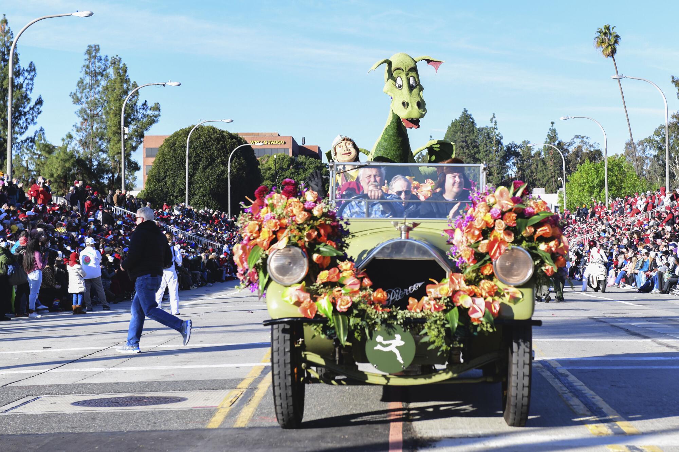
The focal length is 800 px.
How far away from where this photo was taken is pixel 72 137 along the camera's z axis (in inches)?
2808

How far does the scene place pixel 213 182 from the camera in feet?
241

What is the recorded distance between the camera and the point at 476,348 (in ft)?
19.0

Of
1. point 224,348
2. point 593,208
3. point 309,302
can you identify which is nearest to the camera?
point 309,302

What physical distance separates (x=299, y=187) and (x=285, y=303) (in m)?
1.05

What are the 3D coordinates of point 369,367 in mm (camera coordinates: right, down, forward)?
(273, 1306, 7359)

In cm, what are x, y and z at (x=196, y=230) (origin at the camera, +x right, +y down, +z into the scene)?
(-759, 25, 4241)

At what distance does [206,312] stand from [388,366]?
41.1 ft

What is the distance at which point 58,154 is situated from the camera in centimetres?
5528

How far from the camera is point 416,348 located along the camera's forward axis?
18.0 ft

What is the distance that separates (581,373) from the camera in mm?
8375

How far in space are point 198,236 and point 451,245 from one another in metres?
36.3

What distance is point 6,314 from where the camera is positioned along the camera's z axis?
16938mm

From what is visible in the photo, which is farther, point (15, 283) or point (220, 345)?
point (15, 283)

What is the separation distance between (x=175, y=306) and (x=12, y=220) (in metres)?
7.86

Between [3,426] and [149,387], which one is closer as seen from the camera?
[3,426]

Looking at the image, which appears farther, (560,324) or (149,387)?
(560,324)

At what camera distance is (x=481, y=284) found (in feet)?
18.1

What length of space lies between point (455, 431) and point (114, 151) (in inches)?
2626

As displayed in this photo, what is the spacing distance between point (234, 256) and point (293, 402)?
3.81ft

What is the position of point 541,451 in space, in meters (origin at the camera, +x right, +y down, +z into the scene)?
(1.31, 1.47, 5.20)

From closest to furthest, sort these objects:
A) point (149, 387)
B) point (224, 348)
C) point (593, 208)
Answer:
1. point (149, 387)
2. point (224, 348)
3. point (593, 208)

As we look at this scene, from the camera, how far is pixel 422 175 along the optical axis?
777cm
